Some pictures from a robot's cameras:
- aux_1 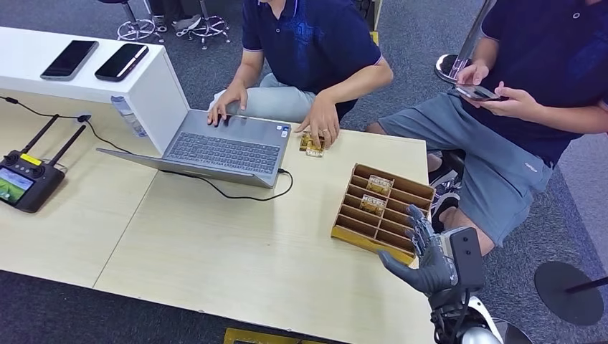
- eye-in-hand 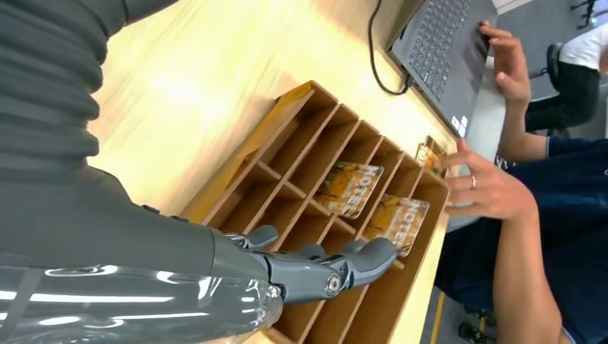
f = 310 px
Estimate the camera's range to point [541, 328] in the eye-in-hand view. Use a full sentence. From the lens, point [541, 328] in the eye-in-hand view is about 45.6 centimetres away.
